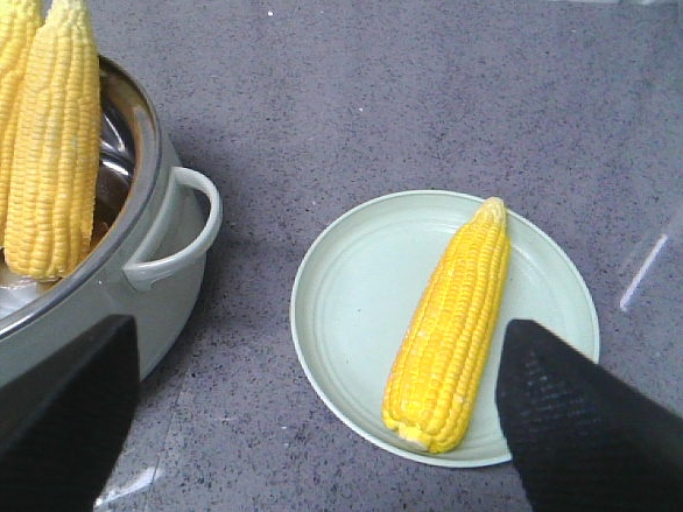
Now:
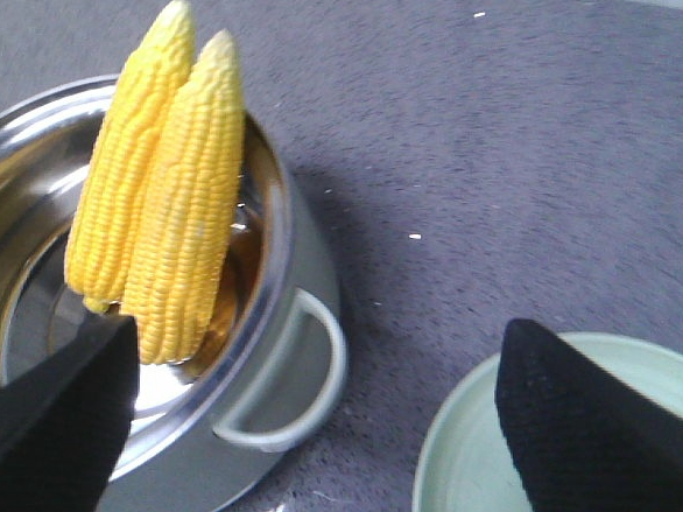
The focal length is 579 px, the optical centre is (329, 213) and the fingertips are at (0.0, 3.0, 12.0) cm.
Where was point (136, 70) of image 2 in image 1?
out of view
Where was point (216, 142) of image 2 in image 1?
[79, 67]
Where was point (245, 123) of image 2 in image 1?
[98, 63]
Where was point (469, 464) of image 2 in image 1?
[328, 303]
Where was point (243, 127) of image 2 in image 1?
[98, 60]
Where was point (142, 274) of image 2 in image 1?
[25, 192]
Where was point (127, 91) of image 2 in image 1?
out of view
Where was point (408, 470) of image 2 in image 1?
[283, 327]
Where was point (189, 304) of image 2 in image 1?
[73, 214]
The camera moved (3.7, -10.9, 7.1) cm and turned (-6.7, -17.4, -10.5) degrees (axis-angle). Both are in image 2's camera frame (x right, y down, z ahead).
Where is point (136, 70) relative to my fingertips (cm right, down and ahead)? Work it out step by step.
Same point in image 1: out of view, so can't triangulate
Estimated depth ≈ 30.6 cm
Right of the camera = (x - centre x) * depth / focal length = (136 - 329) * 30.6 / 579 = -10.2 cm
Down from the camera = (y - centre y) * depth / focal length = (70 - 213) * 30.6 / 579 = -7.6 cm
Offset = (right, down, depth) - fingertips = (-10.2, -7.6, 30.6) - (0.0, 3.0, 12.0) = (-10.2, -10.6, 18.6) cm
Is that point where the fingertips would close? no
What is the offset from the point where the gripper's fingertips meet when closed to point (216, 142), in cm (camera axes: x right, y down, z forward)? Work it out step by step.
Same point in image 1: (79, 67)
Lens distortion: small
Corrected for the turn = (79, 67) rotated by (6.7, 17.4, 10.5) degrees = (297, -21)
Disparity in y = -21 - 142 = -163 px
Pixels from centre = -21 - 213 = -234 px
Depth = (focal length * move down - pixels from centre * move ahead) / disparity = (579 * (-10.9) - (-234) * 7.1) / (-163) = (-6311.1 - (-1661.4)) / (-163) = -4649.7 / (-163) = 28.5 cm
Right of the camera = (x - centre x) * depth / focal length = (216 - 329) * 28.5 / 579 = -5.6 cm
Down from the camera = (y - centre y) * depth / focal length = (142 - 213) * 28.5 / 579 = -3.5 cm
Offset = (right, down, depth) - fingertips = (-5.6, -3.5, 28.5) - (0.0, 3.0, 12.0) = (-5.6, -6.5, 16.5) cm
Is that point where the fingertips would close? no
